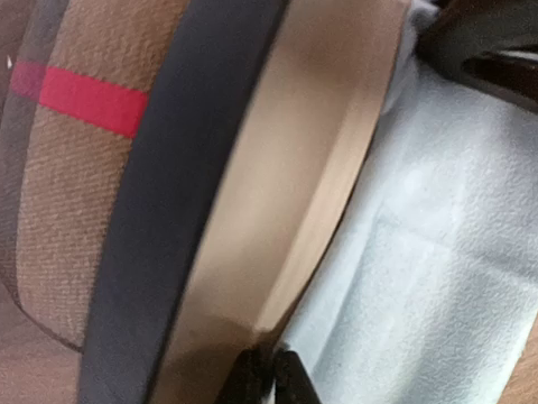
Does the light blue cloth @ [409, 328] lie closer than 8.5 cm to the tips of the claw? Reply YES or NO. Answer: YES.
